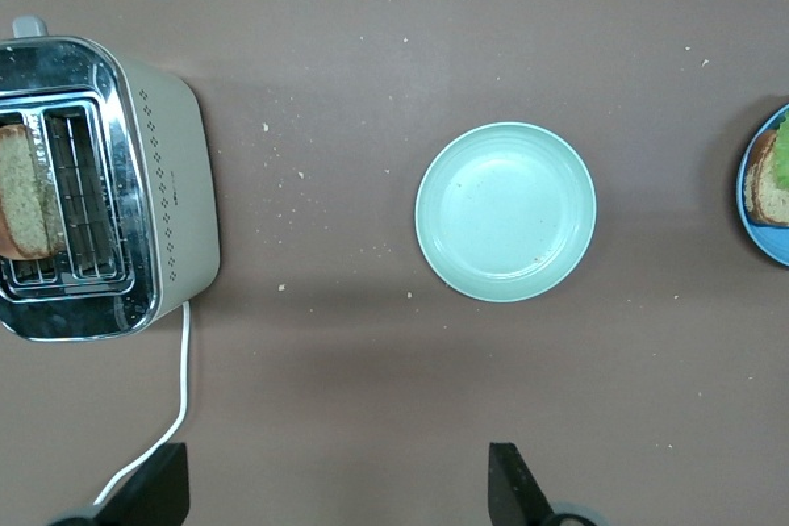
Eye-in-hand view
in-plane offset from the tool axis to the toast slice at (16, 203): 25.8 centimeters to the left / 8.6 centimeters up
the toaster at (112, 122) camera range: 39.9 centimeters
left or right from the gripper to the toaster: left
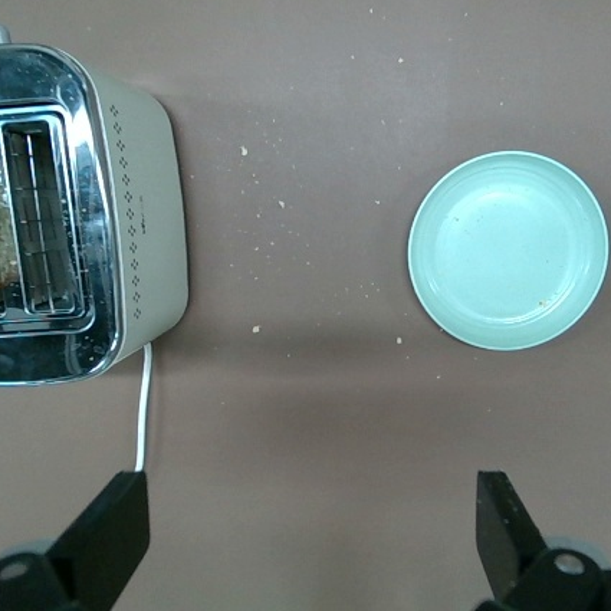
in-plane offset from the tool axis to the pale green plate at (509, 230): 17.2 centimeters to the right / 6.9 centimeters up
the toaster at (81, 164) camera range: 39.1 centimeters
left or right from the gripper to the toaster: left
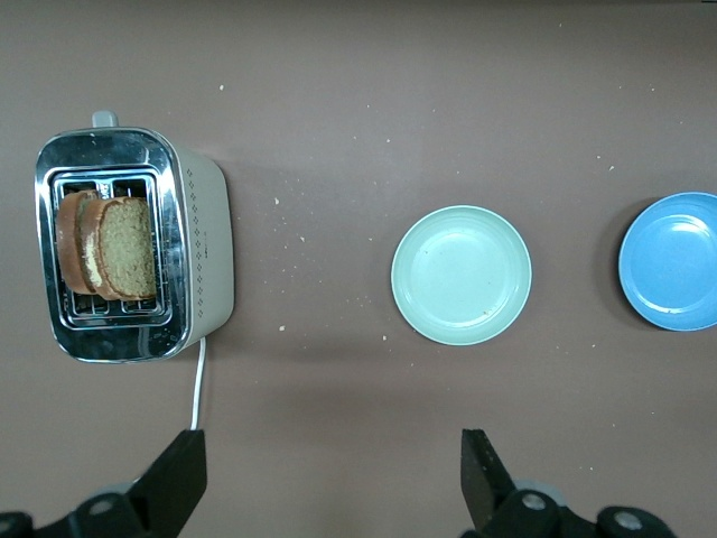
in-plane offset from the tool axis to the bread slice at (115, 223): 23.4 centimeters to the left / 8.8 centimeters up
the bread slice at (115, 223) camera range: 42.7 centimeters
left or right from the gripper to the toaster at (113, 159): left
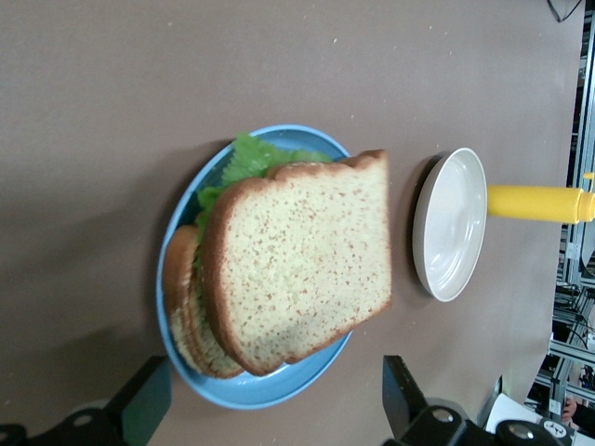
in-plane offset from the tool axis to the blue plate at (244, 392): 3.0 centimeters to the left / 6.5 centimeters down
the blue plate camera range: 25.7 centimeters
